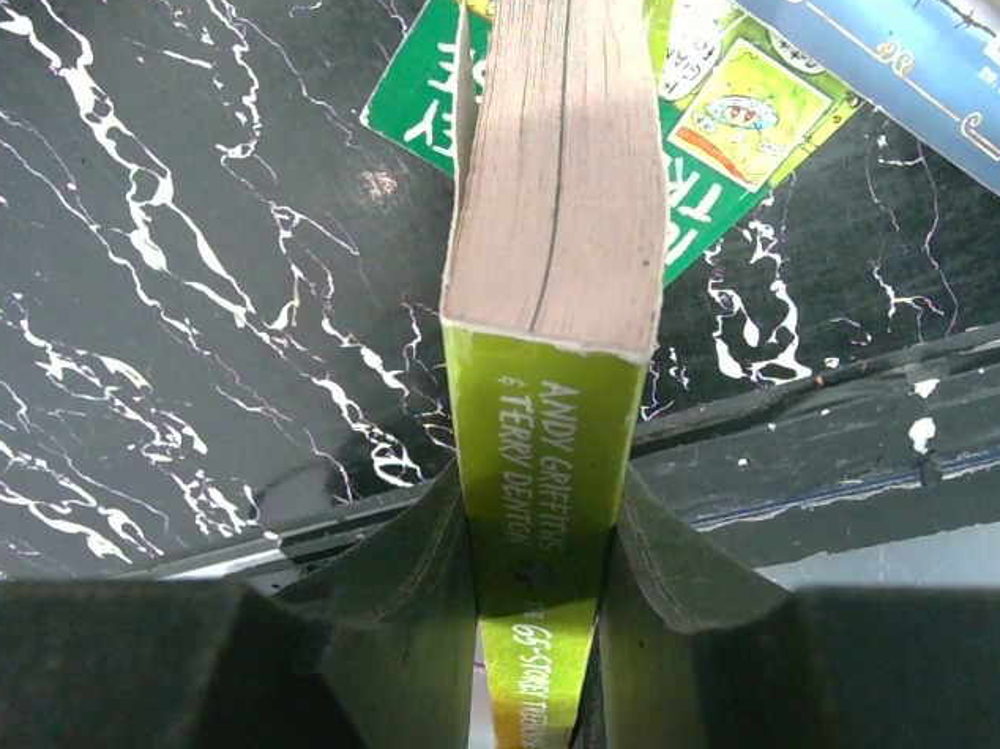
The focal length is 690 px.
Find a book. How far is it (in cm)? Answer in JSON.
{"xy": [555, 251], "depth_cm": 7.7}
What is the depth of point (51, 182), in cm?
29.2
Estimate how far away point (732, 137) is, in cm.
23.1
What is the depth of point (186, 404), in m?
0.378
